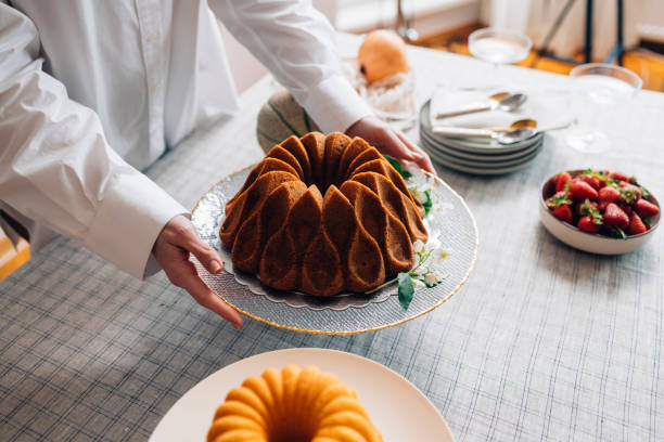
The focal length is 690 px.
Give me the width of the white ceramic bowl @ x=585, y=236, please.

roughly 14.7cm

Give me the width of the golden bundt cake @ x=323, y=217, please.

roughly 23.5cm

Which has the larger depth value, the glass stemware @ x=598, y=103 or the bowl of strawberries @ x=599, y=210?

the glass stemware

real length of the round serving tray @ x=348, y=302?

roughly 31.2cm

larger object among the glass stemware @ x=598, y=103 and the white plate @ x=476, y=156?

the white plate

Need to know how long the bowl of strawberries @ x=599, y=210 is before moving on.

roughly 16.3cm

